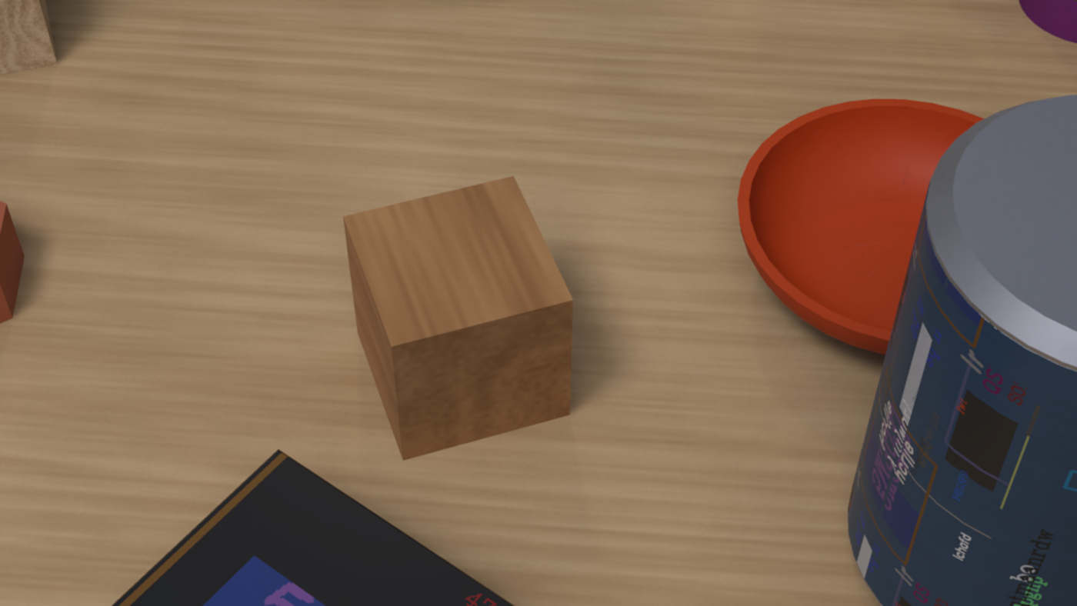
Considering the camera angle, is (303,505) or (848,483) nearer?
(303,505)

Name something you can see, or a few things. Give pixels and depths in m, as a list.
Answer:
- block [461,315]: 0.368 m

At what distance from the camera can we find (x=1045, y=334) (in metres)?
0.279

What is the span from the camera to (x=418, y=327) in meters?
0.366

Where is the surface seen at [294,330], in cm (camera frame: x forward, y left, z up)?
(42.2, 6.3, -0.7)

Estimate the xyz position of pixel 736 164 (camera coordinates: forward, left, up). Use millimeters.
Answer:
(463, -56, 39)

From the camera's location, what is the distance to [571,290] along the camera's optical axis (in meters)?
0.431

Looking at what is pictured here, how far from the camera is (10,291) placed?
0.423m

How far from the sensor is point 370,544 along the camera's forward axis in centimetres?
34.5

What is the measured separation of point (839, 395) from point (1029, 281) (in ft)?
0.415

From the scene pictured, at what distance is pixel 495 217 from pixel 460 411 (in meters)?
0.047

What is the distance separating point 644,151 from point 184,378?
0.481 ft

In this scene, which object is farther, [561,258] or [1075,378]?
[561,258]

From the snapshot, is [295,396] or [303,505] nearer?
[303,505]

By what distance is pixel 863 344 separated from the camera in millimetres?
396

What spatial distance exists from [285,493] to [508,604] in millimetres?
56

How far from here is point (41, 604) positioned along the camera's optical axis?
36.8 cm

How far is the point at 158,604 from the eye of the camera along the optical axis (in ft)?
1.100
